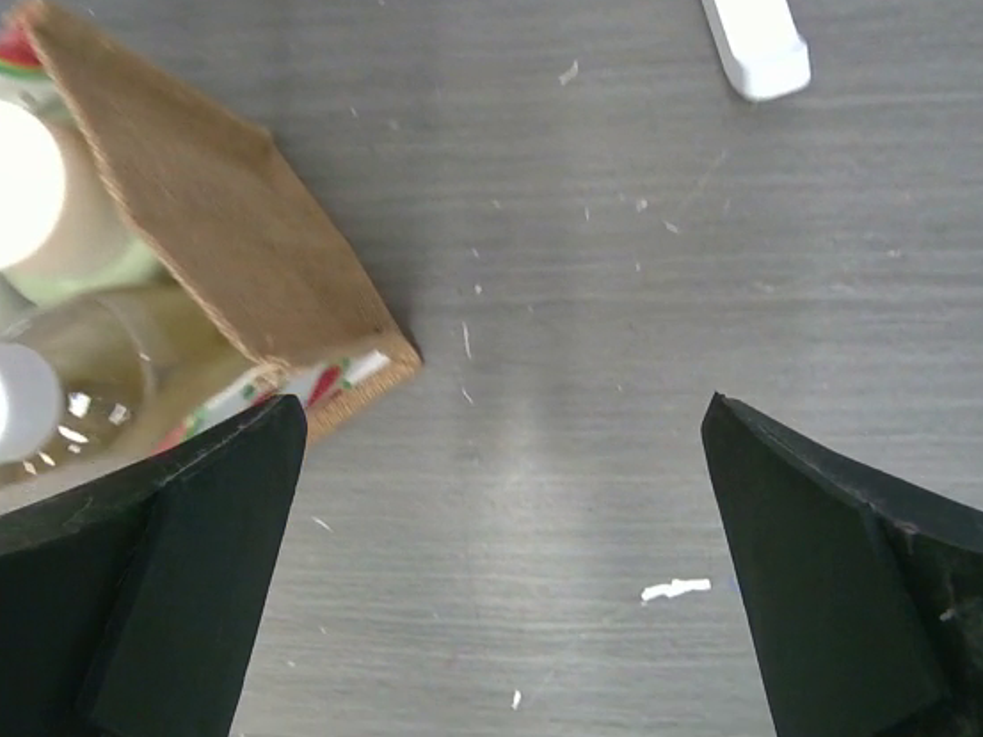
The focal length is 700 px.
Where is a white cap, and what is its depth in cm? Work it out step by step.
Pixel: (6, 388)
Edges: (7, 343), (7, 460)
Size in the image = 460 - 343 = 117 px
Physical size ≈ 2.9 cm
Distance from the camera = focal length × physical size / size in the image = 700 × 2.9 / 117 = 17.4 cm
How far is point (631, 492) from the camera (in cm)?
32.4
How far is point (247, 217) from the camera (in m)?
0.26
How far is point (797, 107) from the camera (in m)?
0.32
